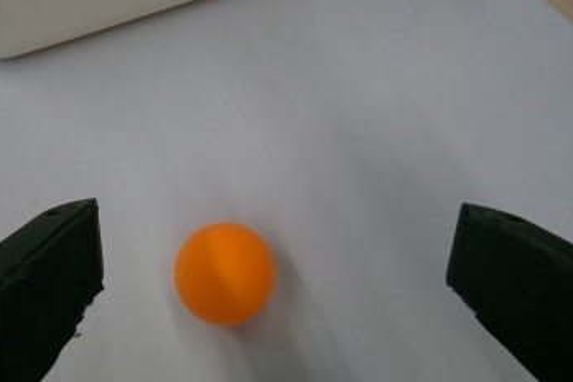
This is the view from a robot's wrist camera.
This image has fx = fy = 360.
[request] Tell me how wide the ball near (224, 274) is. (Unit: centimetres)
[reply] Looks like 3.8 centimetres.
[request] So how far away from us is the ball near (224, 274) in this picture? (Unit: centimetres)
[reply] I'd estimate 12.7 centimetres.
